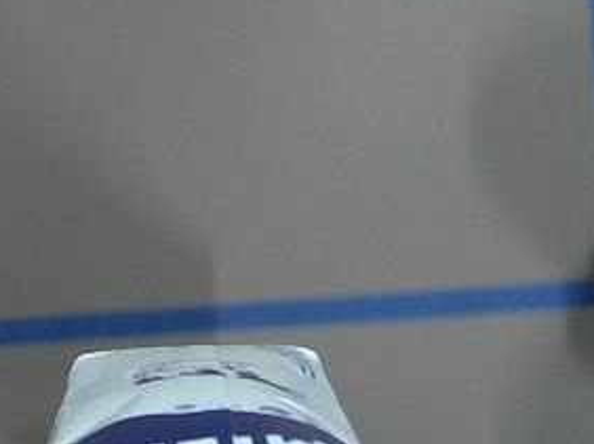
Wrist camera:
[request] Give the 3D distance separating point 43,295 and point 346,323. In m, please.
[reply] 0.111 metres
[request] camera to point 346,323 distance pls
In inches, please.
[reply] 14.3 inches
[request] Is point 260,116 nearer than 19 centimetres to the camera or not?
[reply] No
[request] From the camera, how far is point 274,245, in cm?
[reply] 35.9 centimetres
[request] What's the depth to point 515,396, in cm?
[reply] 37.0 centimetres
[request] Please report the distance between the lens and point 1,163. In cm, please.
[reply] 34.6 centimetres
